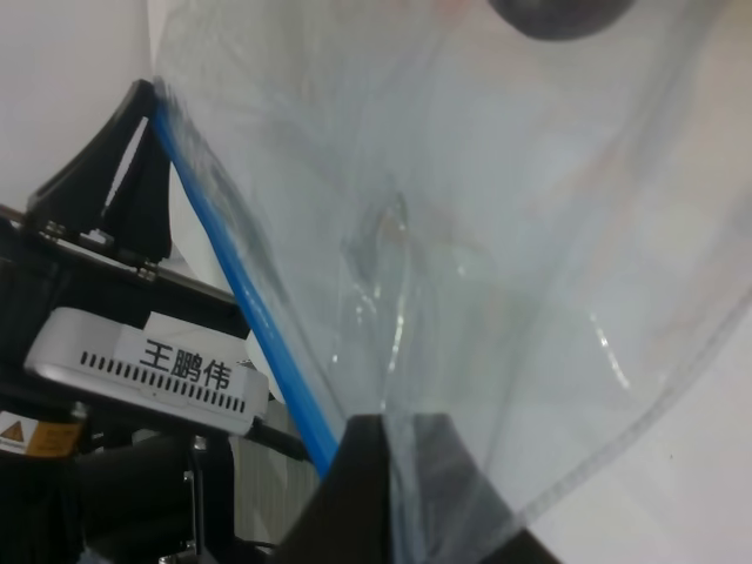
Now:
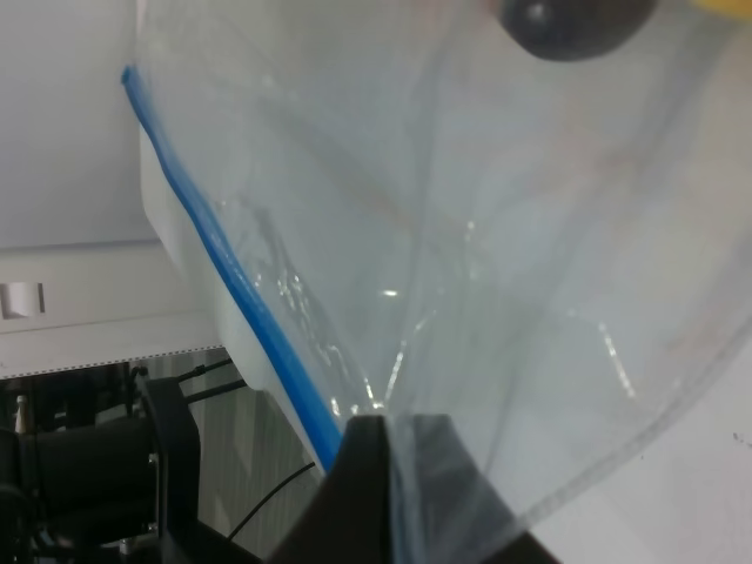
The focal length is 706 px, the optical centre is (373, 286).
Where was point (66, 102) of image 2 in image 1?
[86, 130]
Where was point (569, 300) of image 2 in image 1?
[589, 294]
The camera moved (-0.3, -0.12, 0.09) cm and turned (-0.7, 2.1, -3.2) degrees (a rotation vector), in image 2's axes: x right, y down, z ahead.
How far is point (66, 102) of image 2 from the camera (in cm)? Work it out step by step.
In image 1: (86, 130)
Lens distortion: small
With the camera's turn undone = (86, 130) rotated by (0.7, -2.1, 3.2) degrees = (64, 102)
Shift in x = 64 − 66 = -2 px, too small to triangulate
Estimated depth ≈ 83.4 cm
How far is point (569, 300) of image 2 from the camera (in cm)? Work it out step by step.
In image 1: (589, 294)
Lens distortion: small
With the camera's turn undone = (589, 294) rotated by (0.7, -2.1, 3.2) degrees = (560, 297)
Shift in x = 560 − 569 = -9 px, too small to triangulate
Estimated depth ≈ 24.6 cm
